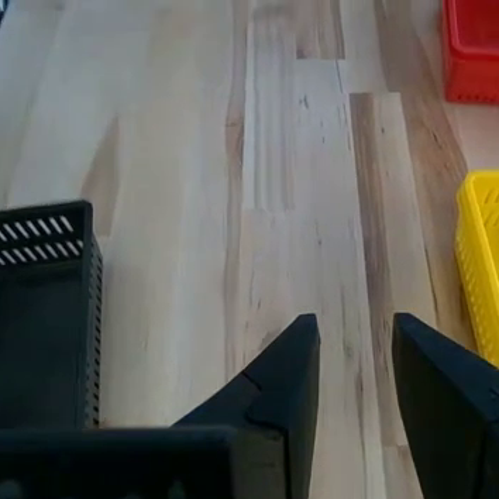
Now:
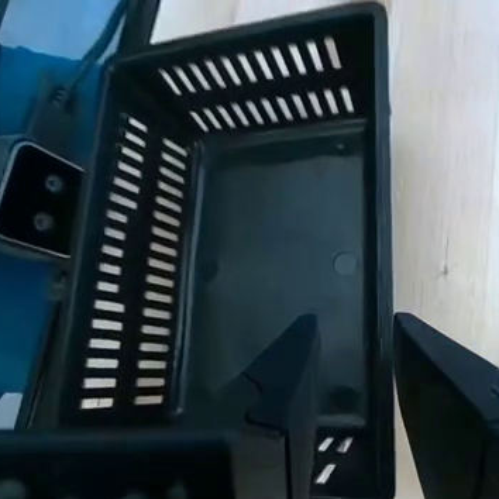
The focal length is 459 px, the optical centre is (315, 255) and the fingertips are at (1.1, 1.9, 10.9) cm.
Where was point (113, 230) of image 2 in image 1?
out of view
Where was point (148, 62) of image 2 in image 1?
out of view
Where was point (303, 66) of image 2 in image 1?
[49, 230]
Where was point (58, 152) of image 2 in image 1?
out of view
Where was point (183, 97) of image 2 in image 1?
out of view
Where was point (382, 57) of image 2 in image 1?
[90, 226]
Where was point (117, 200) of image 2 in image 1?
out of view
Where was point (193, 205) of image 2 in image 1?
out of view
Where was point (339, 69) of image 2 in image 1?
[72, 232]
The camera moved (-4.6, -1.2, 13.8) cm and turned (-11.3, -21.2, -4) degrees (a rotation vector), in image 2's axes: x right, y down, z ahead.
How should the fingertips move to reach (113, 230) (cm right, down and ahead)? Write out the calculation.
Match in image 1: out of view, so can't triangulate
Depth by eye: about 16.7 cm
Right of the camera = (x - centre x) * depth / focal length = (113 - 315) * 16.7 / 459 = -7.3 cm
Down from the camera = (y - centre y) * depth / focal length = (230 - 255) * 16.7 / 459 = -0.9 cm
Offset = (right, down, depth) - fingertips = (-7.3, -0.9, 16.7) - (1.1, 1.9, 10.9) = (-8.4, -2.8, 5.8) cm
Is that point where the fingertips would close? no
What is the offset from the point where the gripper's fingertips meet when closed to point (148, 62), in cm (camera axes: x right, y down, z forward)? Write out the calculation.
Match in image 1: out of view, so can't triangulate
Depth by eye: about 17.3 cm
Right of the camera = (x - centre x) * depth / focal length = (148 - 315) * 17.3 / 459 = -6.3 cm
Down from the camera = (y - centre y) * depth / focal length = (62 - 255) * 17.3 / 459 = -7.3 cm
Offset = (right, down, depth) - fingertips = (-6.3, -7.3, 17.3) - (1.1, 1.9, 10.9) = (-7.4, -9.2, 6.4) cm
Is that point where the fingertips would close? no
